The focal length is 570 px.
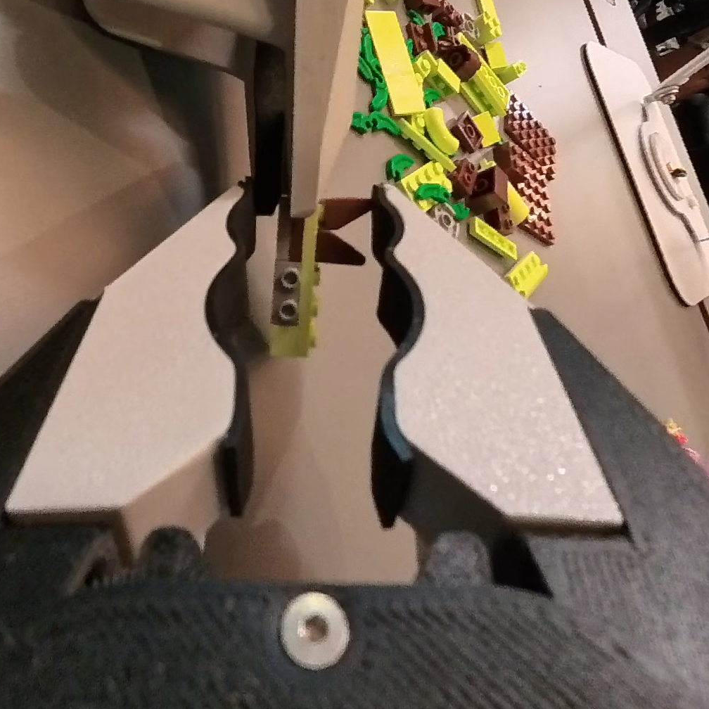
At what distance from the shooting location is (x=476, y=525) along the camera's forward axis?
0.235 feet

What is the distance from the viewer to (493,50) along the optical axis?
0.965ft

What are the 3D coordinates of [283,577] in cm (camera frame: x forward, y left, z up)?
(15.3, 1.8, -5.2)

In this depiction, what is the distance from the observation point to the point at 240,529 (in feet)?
0.478

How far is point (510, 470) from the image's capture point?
0.074 metres

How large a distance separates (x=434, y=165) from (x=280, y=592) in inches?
8.07

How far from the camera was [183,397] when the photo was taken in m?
0.078

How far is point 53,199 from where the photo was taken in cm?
12.1

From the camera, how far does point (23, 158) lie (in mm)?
117

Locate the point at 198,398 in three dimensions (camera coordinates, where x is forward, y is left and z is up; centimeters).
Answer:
(7.8, 2.1, -0.5)

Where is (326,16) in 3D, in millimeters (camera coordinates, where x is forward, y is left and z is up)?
(102, 6, 68)

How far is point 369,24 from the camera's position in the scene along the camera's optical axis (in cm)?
21.7

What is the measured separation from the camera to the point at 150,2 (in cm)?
9.9

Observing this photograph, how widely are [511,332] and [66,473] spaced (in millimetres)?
65
